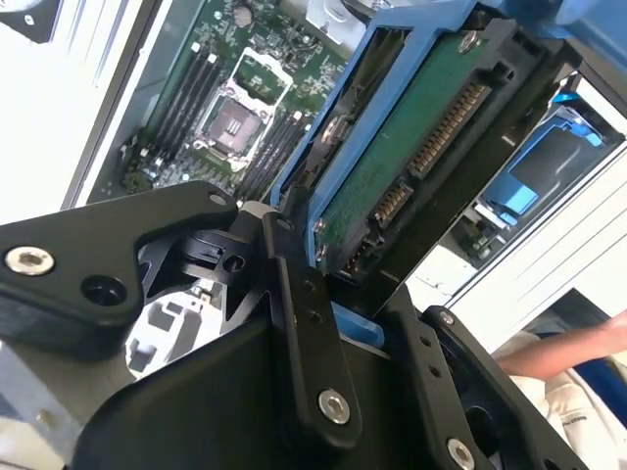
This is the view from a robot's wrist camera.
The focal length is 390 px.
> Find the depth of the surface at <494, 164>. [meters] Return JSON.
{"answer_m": 0.093}
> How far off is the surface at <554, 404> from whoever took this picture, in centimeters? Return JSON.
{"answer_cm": 91.8}
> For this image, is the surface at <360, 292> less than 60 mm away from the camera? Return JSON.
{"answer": false}
